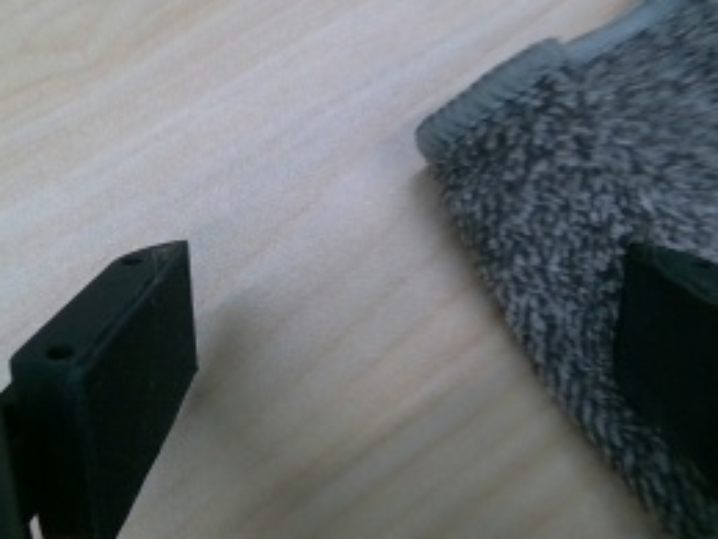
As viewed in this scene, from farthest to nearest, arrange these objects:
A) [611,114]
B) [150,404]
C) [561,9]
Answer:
[561,9], [611,114], [150,404]

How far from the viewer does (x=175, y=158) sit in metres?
0.120

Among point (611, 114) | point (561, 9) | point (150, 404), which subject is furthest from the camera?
point (561, 9)

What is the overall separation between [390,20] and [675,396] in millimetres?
91

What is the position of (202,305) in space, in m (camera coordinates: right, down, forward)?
(-0.030, 0.007, 0.113)

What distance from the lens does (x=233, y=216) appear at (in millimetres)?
117

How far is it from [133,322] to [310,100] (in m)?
0.067

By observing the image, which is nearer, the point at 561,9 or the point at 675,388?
the point at 675,388

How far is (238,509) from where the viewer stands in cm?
10.5

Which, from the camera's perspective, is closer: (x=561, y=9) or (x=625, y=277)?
(x=625, y=277)

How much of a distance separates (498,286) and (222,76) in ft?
0.235

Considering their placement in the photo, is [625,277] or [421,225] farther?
[421,225]

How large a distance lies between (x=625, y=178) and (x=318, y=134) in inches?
2.28

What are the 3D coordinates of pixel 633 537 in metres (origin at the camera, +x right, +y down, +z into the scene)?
(0.046, 0.045, 0.101)

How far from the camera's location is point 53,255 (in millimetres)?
116

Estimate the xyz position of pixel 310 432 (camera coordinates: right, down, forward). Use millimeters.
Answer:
(-9, 29, 108)

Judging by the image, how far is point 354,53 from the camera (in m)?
0.124

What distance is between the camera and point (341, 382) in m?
0.110

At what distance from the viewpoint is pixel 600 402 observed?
93 mm

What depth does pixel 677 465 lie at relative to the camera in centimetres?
8.8

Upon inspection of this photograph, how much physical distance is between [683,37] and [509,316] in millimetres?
62

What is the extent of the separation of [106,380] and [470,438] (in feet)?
0.214

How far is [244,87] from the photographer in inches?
4.85
